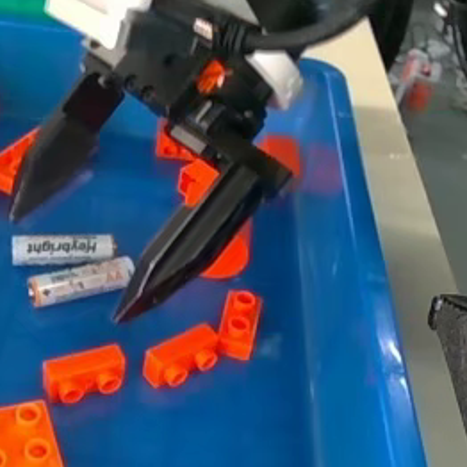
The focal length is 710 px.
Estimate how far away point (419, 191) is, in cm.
39.8
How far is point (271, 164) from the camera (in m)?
0.259
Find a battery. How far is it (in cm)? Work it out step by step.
Location: (66, 250)
Edge pixels: (13, 250), (114, 250)
Size in pixels = 114 − 13 = 101 px
Actual size ≈ 4.5 cm
Distance from the camera = focal length × actual size / size in pixels = 710 × 4.5 / 101 = 31.6 cm
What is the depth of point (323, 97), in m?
0.356
